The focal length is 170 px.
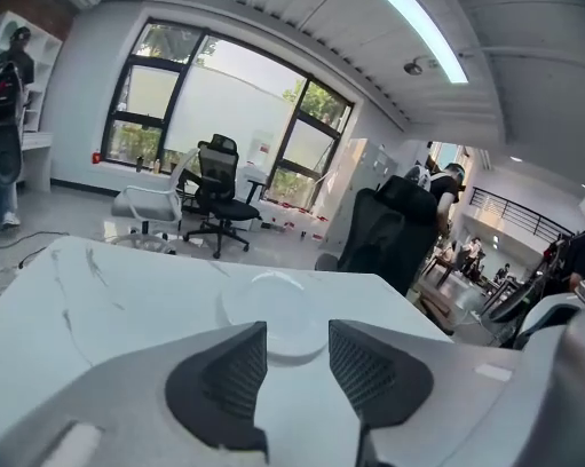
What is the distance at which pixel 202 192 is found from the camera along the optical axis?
1.567 metres

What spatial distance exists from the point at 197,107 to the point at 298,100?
58.44 inches

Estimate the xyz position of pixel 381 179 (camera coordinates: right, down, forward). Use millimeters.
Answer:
(1482, -912, 2638)

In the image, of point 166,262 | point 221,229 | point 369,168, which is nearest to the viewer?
point 166,262

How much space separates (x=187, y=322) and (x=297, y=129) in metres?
2.992

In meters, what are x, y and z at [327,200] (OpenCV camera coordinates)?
(0.586, -0.543, 2.814)

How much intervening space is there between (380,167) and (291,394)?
10.036ft

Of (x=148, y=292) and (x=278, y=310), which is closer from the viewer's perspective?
(x=148, y=292)

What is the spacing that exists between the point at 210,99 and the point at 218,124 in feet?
1.260

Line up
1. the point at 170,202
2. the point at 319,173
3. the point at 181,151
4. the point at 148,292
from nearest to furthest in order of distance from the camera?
the point at 148,292, the point at 170,202, the point at 181,151, the point at 319,173

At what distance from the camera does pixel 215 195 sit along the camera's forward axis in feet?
5.953

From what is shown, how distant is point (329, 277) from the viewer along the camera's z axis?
1.181ft

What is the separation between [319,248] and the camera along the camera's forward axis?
2.693 metres

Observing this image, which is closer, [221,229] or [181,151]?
[221,229]

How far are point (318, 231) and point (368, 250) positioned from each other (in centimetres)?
185.0

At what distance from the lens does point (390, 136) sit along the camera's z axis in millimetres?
2887

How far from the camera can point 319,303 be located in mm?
265

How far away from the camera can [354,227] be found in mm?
903

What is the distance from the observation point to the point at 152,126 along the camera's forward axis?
178.1cm

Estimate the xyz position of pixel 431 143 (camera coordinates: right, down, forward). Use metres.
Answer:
(3.477, -2.290, 3.396)

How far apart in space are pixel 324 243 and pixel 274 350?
8.584ft

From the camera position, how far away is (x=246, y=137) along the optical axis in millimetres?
2339

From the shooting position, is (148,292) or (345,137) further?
(345,137)
